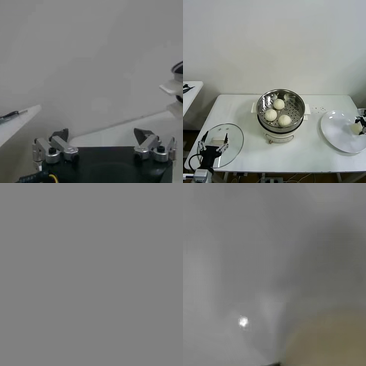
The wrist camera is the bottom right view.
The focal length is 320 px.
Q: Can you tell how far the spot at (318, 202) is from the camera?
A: 23.2 cm
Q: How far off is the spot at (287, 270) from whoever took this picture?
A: 23.6 cm
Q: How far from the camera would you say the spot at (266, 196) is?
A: 23.2 cm
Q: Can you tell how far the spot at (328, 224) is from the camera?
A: 23.3 cm
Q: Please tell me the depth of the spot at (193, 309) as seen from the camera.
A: 23.8 cm
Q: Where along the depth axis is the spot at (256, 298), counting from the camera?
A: 23.8 cm
